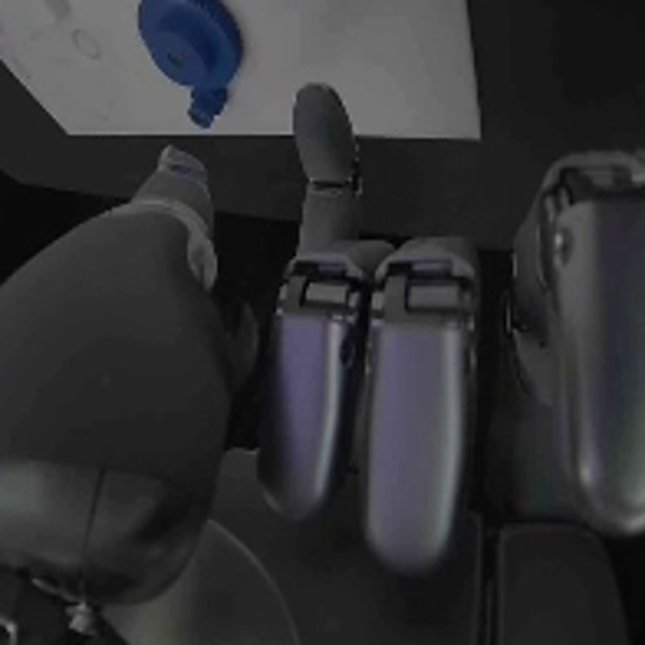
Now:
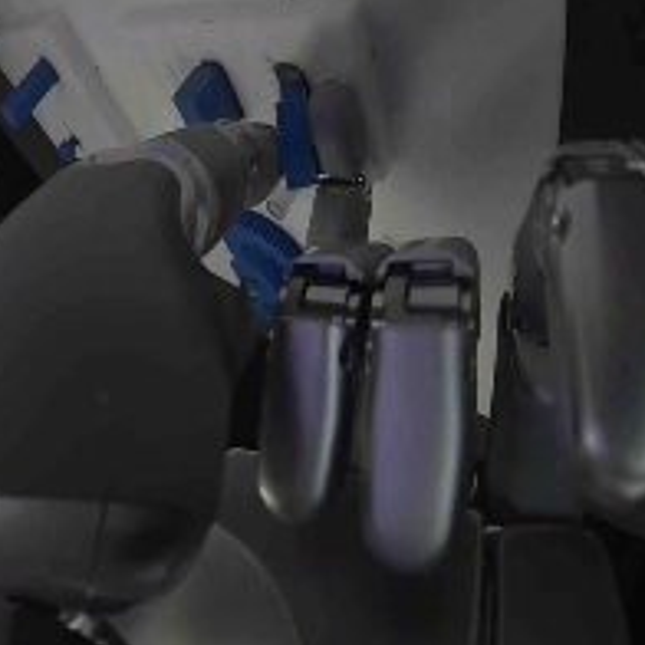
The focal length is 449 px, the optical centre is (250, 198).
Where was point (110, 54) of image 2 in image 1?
out of view
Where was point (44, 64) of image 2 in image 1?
out of view
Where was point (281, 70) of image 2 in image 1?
out of view
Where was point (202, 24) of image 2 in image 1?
out of view
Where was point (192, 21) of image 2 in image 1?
out of view
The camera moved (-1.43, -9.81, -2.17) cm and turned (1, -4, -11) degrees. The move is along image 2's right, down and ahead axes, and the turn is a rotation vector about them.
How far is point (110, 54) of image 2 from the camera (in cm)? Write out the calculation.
Match in image 1: out of view, so can't triangulate
Estimated depth ≈ 22.8 cm
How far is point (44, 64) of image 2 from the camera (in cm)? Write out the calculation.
Match in image 1: out of view, so can't triangulate
Estimated depth ≈ 25.2 cm
